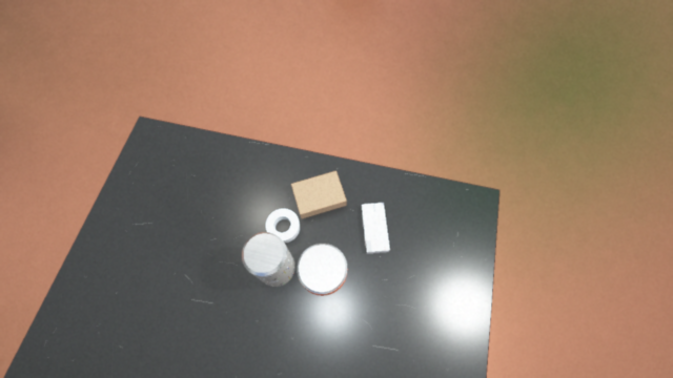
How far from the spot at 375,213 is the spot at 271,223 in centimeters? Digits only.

19.0

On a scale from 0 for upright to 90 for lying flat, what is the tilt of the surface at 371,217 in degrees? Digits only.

90

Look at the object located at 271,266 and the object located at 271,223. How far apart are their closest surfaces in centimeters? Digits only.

1.3

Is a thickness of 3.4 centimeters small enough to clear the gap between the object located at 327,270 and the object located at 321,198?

Yep.

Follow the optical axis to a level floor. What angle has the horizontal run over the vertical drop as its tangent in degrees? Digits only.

22

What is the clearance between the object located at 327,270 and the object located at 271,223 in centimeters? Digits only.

3.7

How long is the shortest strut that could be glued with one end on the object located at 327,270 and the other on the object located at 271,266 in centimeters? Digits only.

0.6

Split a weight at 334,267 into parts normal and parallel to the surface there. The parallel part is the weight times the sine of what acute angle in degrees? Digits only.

0

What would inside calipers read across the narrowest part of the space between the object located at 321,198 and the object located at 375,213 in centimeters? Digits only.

2.9

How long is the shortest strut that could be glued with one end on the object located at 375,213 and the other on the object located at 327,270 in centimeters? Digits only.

4.1

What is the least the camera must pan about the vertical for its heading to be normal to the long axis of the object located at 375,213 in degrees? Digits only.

86

